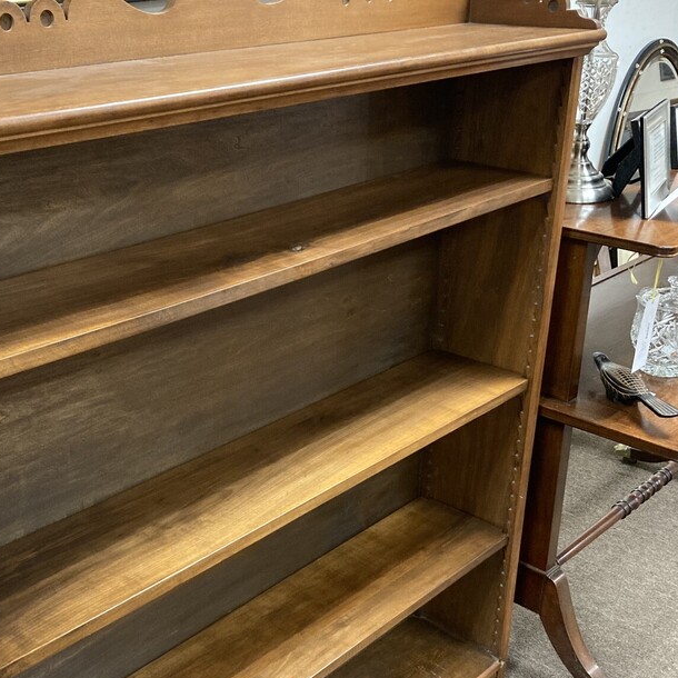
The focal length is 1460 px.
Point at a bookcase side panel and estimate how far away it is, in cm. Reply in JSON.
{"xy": [501, 330], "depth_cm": 251.2}
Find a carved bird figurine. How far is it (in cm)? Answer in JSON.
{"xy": [629, 387], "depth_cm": 252.5}
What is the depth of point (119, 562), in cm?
204.4
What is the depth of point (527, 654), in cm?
289.3
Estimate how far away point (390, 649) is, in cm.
283.1
